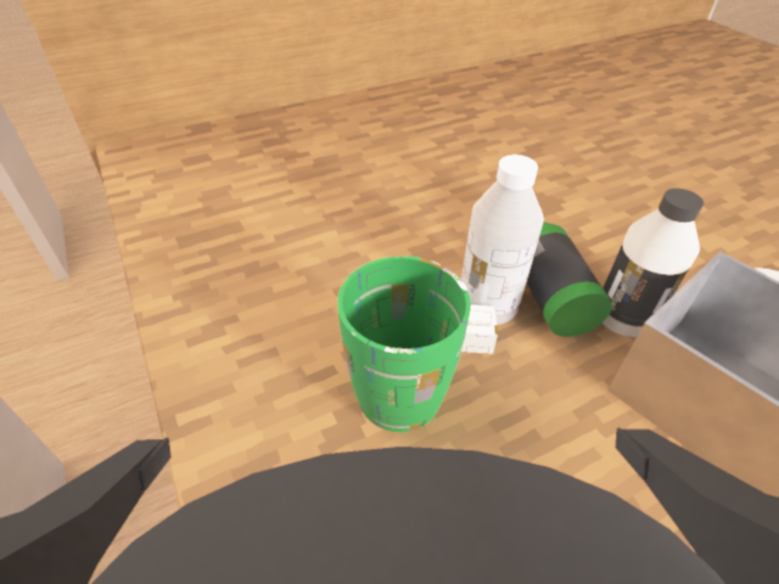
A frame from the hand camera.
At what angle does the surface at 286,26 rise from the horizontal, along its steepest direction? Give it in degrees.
90 degrees
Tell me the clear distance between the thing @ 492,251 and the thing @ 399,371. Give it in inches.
3 inches
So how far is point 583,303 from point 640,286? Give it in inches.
2 inches
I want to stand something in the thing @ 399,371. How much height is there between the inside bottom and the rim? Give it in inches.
5 inches
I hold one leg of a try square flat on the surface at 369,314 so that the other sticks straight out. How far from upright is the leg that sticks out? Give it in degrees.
85 degrees
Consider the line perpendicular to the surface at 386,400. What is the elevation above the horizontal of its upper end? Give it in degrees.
6 degrees
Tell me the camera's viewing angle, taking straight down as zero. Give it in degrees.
44 degrees
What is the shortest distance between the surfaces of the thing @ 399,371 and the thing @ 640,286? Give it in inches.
7 inches
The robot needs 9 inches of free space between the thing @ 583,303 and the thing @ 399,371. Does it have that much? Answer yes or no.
no
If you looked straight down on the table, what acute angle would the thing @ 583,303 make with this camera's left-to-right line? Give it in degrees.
80 degrees
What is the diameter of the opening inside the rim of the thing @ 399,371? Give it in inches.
3 inches
